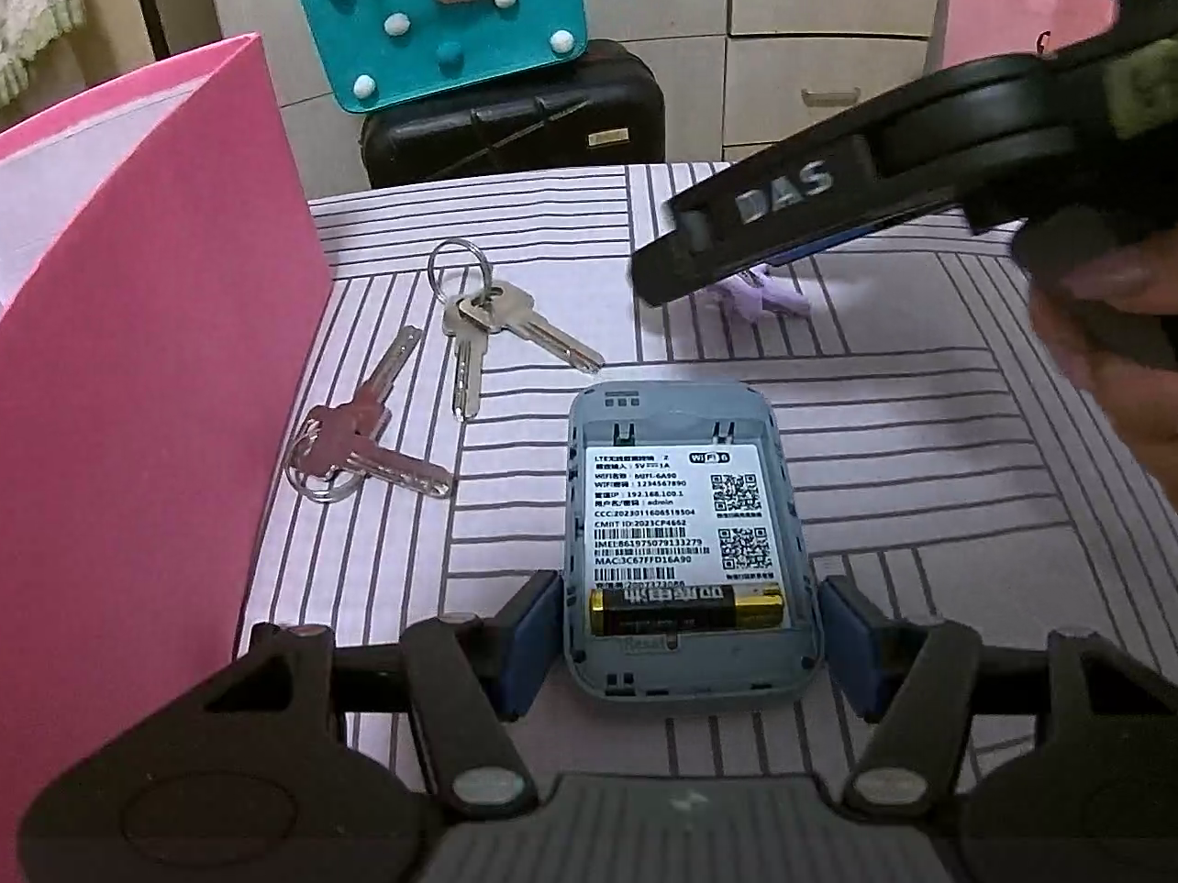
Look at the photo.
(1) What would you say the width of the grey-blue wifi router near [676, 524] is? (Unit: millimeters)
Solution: 56 millimeters
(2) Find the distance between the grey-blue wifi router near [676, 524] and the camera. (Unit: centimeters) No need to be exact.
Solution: 16 centimeters
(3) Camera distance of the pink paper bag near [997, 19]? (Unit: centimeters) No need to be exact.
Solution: 66 centimeters
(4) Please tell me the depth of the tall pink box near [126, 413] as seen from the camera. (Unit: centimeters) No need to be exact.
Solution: 11 centimeters
